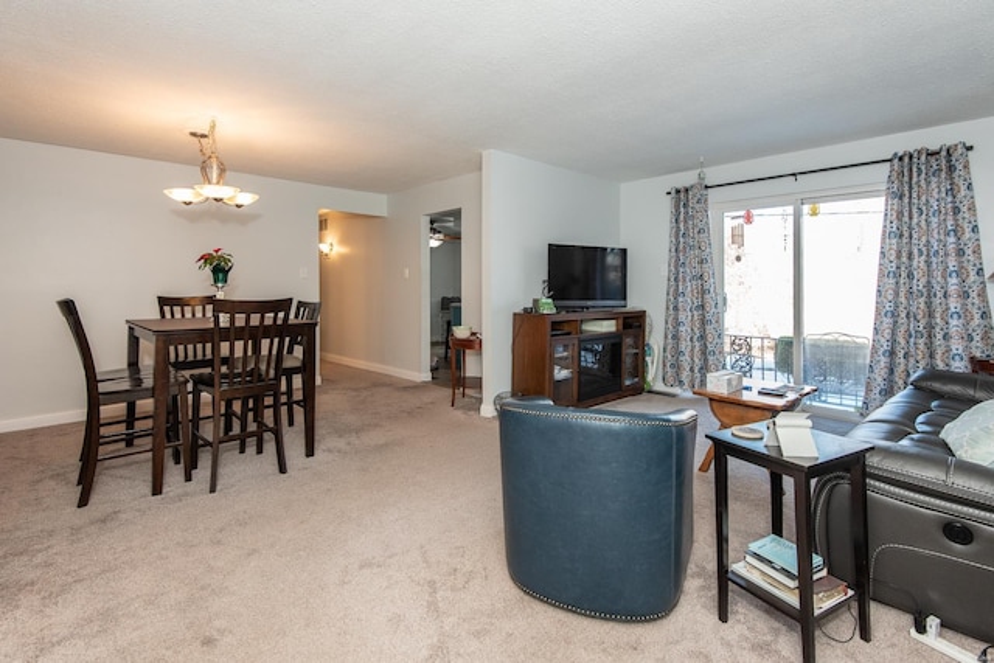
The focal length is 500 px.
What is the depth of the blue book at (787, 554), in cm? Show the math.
Endpoints: (753, 541), (818, 573)
Real size ≈ 22.7 cm
Size in the image = √((818 − 753)² + (573 − 541)²) = 72 px
Depth = focal length × real size / size in the image = 500 × 22.7 / 72 = 157.6 cm
